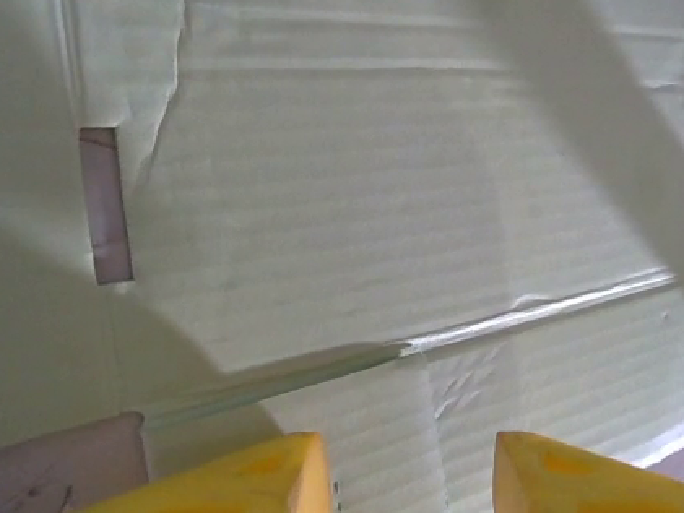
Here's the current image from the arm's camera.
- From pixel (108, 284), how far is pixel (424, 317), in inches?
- They're about 2 inches apart.
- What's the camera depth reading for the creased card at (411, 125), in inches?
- Depth: 4 inches.
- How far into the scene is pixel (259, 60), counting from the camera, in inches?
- 4 inches from the camera.
